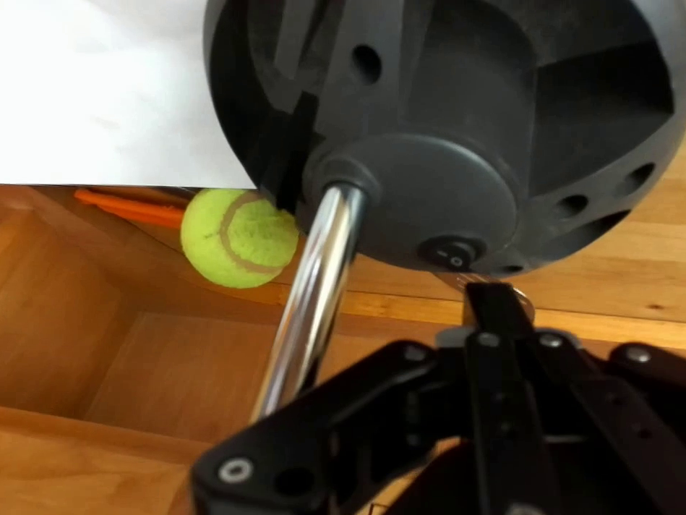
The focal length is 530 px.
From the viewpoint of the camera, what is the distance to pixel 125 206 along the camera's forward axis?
0.355 meters

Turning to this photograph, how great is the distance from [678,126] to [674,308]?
223 mm

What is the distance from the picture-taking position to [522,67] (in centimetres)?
14.5

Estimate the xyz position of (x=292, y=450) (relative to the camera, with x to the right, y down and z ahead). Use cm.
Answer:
(-0.8, 3.3, 9.1)

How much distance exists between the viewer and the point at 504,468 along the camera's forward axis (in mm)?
75

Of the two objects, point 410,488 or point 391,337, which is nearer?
point 410,488

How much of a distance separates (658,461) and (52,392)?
17.02 inches

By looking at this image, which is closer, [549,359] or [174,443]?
[549,359]

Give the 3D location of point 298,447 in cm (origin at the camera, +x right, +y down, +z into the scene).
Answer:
(-0.7, 3.2, 9.1)

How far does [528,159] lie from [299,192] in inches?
2.82

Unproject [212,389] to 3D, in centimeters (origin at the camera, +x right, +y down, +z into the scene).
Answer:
(-10.4, 10.7, 44.0)

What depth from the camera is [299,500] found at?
8.8 cm

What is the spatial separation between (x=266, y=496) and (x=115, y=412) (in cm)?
41.0

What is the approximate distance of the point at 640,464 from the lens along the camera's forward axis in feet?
0.248

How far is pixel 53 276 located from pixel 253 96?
302 mm

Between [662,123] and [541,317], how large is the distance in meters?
0.236

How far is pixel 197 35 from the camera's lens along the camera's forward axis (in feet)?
0.771

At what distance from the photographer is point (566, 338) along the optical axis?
12.5 centimetres

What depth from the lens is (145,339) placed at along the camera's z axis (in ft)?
1.555

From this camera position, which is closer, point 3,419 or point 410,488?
point 410,488

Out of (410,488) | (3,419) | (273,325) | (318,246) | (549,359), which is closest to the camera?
(410,488)

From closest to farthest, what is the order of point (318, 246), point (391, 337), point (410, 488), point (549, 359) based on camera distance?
point (410, 488)
point (549, 359)
point (318, 246)
point (391, 337)

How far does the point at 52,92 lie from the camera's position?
27.2 cm
